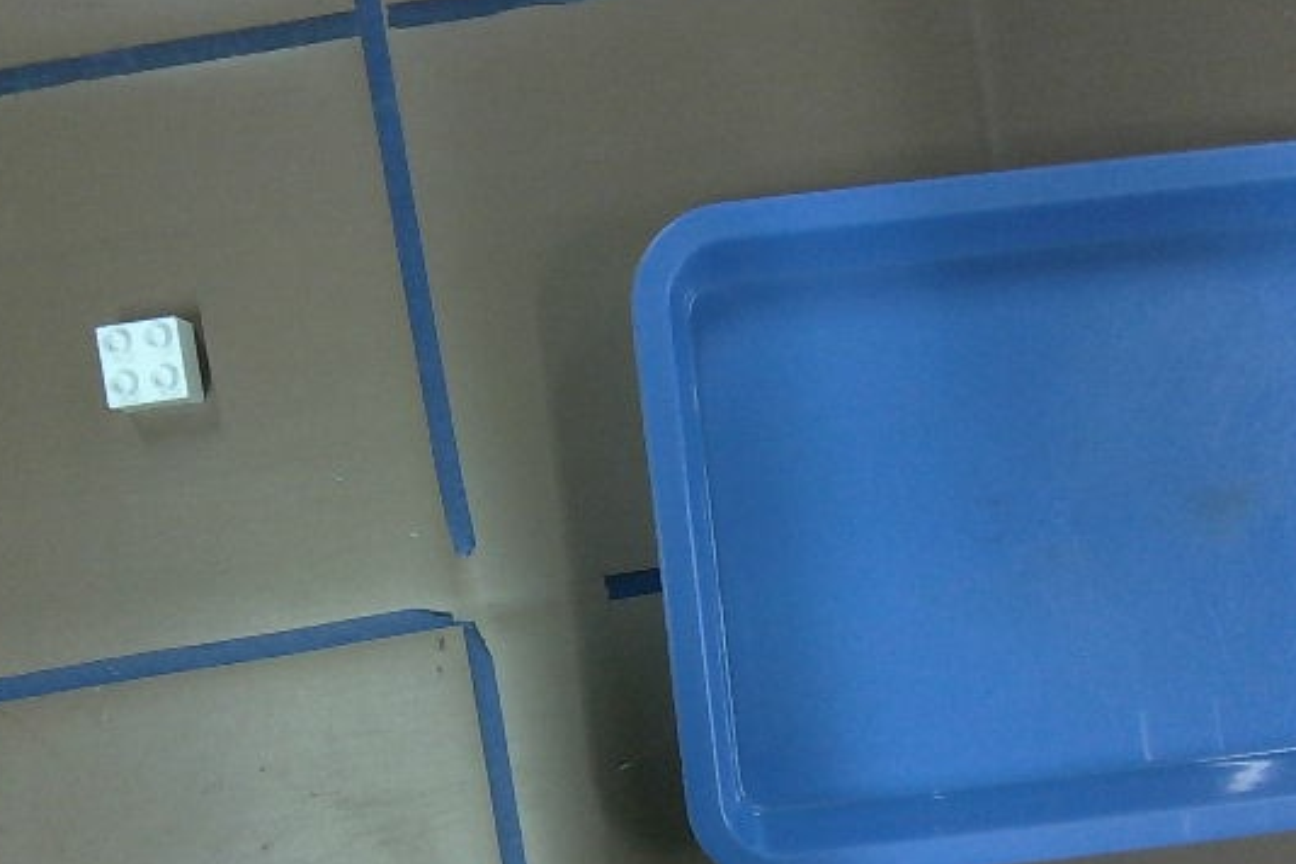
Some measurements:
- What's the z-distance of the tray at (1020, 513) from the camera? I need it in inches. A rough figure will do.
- 18 in from the camera.
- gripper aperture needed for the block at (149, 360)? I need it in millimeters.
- Maybe 39 mm.
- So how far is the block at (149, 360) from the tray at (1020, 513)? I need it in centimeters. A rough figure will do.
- About 35 cm apart.
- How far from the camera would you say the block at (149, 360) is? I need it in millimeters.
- 439 mm from the camera.
